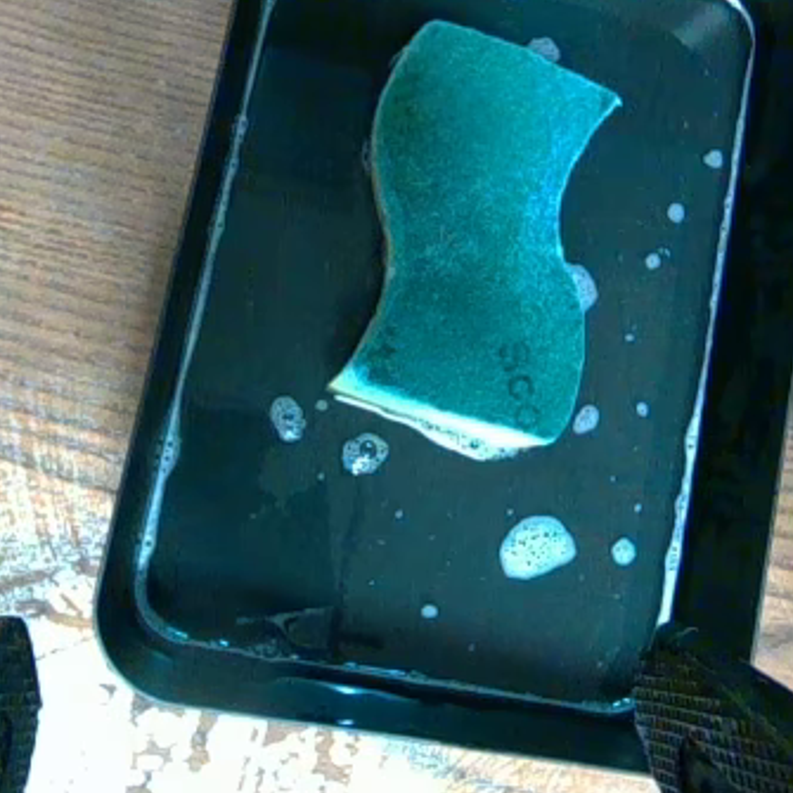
**Question:** From the wrist camera's point of view, how high or low is the green sponge at pixel <488, 235> relative to the gripper's aim?
**Answer:** The green sponge at pixel <488, 235> is 1.5 centimetres up.

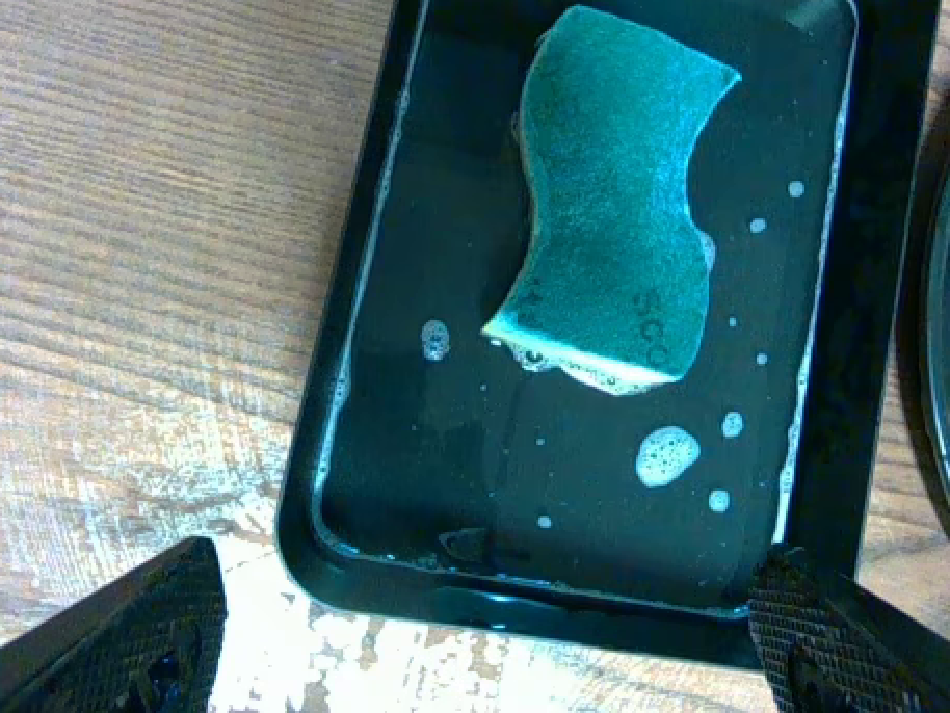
**Question:** From the wrist camera's point of view, how high or low is the teal sponge relative to the gripper's aim?
**Answer:** The teal sponge is 1.5 centimetres up.

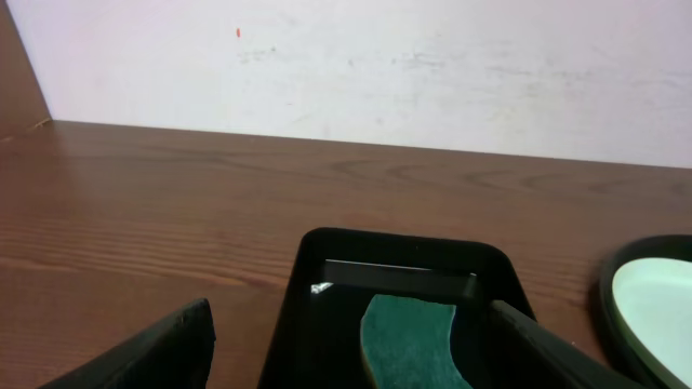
**Question:** From the wrist camera's point of view, how high or low is the green wavy sponge relative to the gripper's aim?
**Answer:** The green wavy sponge is 12.4 centimetres down.

